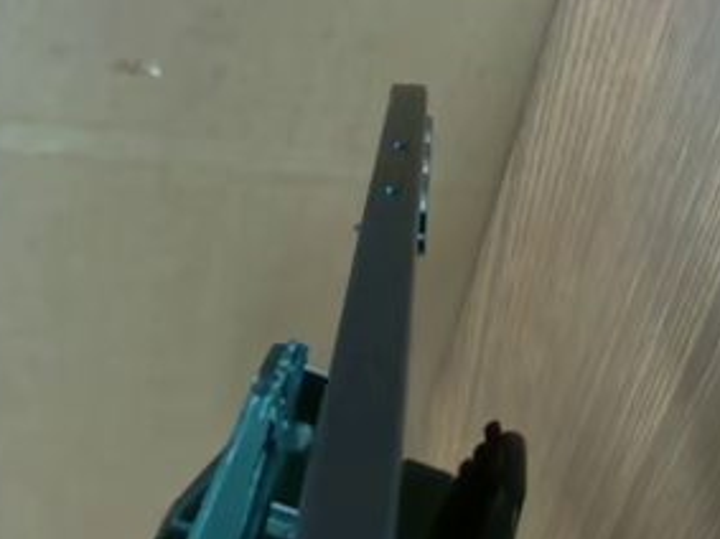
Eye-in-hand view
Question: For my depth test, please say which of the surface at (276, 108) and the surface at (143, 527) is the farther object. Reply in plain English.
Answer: The surface at (143, 527), it's more distant.

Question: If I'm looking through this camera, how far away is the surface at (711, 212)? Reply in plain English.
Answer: It's about 392 mm away.

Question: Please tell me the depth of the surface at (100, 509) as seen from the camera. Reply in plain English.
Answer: It's about 475 mm away.

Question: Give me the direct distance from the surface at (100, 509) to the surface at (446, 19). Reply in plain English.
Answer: It comes to 338 mm.

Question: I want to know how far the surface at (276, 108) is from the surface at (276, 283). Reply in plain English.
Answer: Around 101 mm, point to point.

